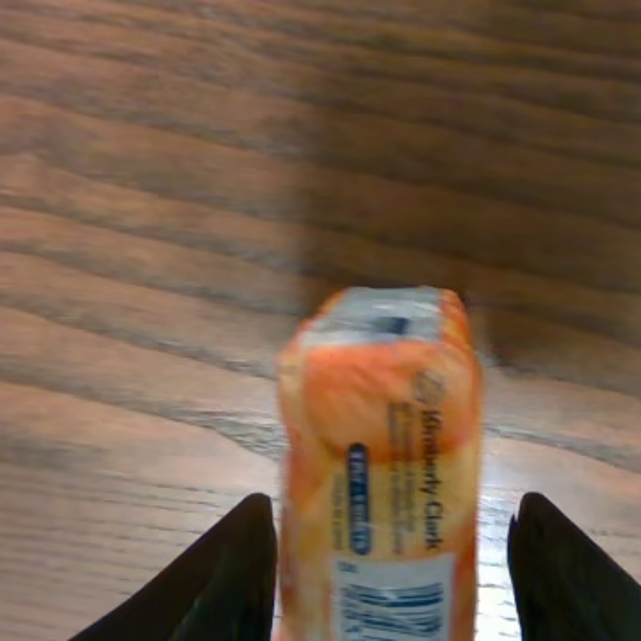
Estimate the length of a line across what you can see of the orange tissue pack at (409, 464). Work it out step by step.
Real size ≈ 2.6 cm
Edge pixels: (286, 462), (481, 466)
Size in the image = √((481 − 286)² + (466 − 462)²) = 195 px
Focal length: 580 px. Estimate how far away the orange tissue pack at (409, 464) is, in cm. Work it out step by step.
Distance = focal length × real size / size in the image = 580 × 2.6 / 195 = 7.7 cm
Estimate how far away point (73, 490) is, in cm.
13.3
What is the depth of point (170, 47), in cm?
11.1
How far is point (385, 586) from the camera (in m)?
0.07
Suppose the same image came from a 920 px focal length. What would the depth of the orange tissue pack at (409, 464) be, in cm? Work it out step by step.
Distance = focal length × real size / size in the image = 920 × 2.6 / 195 = 12.3 cm
